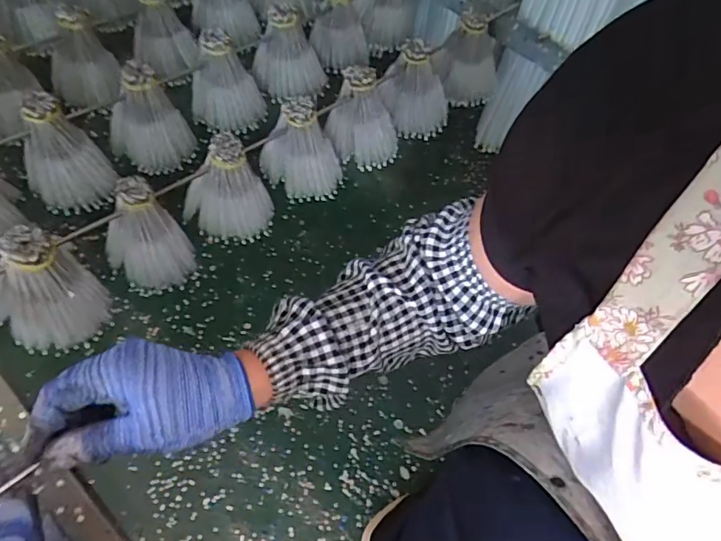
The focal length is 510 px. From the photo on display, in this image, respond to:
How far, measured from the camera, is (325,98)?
0.70 meters

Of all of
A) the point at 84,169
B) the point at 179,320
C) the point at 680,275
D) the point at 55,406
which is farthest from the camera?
the point at 179,320

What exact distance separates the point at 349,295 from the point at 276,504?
1.275 feet

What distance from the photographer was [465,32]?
69.9cm

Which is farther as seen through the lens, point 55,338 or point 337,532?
point 337,532

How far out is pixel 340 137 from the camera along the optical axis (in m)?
0.64

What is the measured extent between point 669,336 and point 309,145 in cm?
43.2

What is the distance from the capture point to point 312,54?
69.2 cm

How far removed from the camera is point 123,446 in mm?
325

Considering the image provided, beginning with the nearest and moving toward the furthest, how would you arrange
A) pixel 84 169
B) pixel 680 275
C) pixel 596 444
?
pixel 680 275
pixel 596 444
pixel 84 169

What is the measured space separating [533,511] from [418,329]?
0.17 m

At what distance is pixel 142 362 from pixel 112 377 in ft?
0.07

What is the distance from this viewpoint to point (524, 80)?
29.76 inches

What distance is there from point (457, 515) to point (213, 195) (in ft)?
1.21

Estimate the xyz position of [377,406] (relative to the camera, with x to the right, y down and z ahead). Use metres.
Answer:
(0.025, 0.203, 0.751)

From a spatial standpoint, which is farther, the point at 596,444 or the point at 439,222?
the point at 439,222

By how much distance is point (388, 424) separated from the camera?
29.00 inches

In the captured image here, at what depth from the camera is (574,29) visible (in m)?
0.71

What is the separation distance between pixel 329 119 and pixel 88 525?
0.47 m

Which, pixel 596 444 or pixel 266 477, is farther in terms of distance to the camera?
pixel 266 477

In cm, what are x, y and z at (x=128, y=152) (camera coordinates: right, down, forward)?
(-26.7, -13.5, 58.8)

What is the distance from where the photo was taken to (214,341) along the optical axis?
77.6 cm

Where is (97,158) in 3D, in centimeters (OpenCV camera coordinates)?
(-27.7, -11.7, 53.7)
